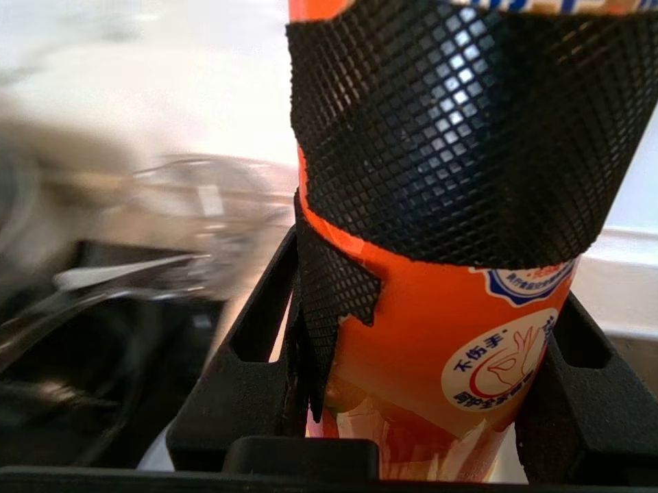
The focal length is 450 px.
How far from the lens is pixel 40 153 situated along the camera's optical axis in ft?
1.80

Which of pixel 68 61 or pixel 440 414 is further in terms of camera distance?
pixel 68 61

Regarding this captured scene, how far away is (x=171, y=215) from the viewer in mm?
540

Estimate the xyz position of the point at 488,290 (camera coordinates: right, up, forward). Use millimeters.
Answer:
(25, -7, 67)

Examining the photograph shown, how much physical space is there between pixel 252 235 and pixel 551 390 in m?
0.46

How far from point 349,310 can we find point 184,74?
41.4 centimetres

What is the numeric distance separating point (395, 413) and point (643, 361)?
0.53 meters

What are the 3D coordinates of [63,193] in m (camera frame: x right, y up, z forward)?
(-0.329, 0.066, 0.579)

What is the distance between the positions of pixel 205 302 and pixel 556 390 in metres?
0.46

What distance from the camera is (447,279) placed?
0.07m

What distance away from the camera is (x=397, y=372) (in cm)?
8.0

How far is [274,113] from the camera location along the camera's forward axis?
45.3 cm

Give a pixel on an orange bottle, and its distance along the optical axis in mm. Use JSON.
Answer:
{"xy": [445, 355], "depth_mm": 75}

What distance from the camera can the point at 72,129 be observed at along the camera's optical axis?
507mm

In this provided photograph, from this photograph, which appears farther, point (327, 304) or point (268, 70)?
point (268, 70)

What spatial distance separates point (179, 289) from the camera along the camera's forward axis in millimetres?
496

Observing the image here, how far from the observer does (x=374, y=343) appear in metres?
0.08

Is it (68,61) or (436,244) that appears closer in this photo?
(436,244)
